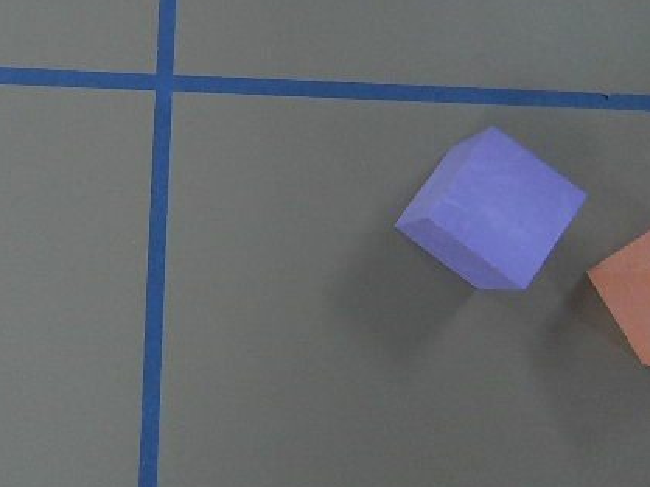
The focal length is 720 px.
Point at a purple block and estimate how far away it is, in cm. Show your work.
Position in the image: (492, 210)
Edge pixels: (436, 170), (549, 253)
Size in the image = √((549 - 436)² + (253 - 170)²) = 140 px
Actual size ≈ 7.1 cm
Distance from the camera = focal length · actual size / size in the image = 720 · 7.1 / 140 = 36.5 cm
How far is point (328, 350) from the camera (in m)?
0.405
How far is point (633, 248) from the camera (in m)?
0.410
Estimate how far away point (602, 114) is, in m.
0.433
